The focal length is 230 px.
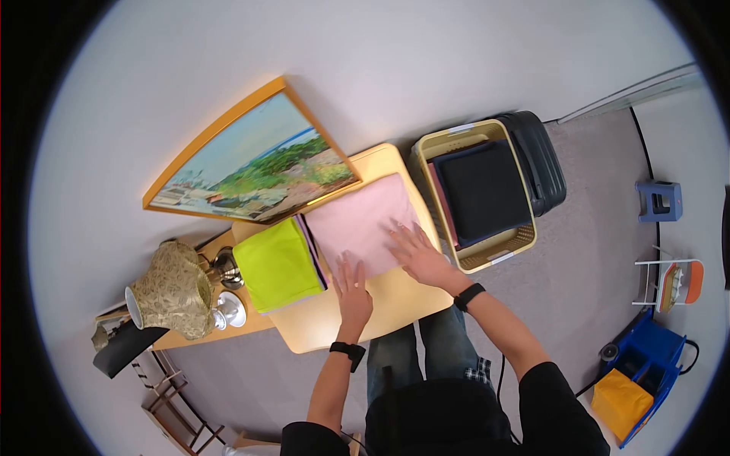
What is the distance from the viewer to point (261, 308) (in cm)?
57.1

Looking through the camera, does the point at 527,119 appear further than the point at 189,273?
Yes

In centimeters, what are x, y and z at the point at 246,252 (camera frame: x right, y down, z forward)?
(-36.6, 3.8, 54.0)

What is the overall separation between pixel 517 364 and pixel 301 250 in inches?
20.53

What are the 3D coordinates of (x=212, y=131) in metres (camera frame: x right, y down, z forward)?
(-0.200, -0.124, 0.194)

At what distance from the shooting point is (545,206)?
60.5cm

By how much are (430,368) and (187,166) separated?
72.7cm

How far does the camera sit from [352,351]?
0.456 metres

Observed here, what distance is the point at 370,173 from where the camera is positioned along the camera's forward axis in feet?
1.903

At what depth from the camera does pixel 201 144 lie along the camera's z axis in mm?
199

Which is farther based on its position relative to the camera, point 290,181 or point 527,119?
point 527,119

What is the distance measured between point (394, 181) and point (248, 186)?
1.128ft

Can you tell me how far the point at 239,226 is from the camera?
632mm

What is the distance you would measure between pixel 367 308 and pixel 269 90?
1.603 feet

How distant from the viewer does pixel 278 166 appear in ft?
1.140

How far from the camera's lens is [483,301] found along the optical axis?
39.0cm

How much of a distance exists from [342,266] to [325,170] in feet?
0.797

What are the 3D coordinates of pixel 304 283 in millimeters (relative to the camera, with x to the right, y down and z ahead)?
(-196, 109, 539)

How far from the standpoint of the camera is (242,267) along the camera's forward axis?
1.823 ft

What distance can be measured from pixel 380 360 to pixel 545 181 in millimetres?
732
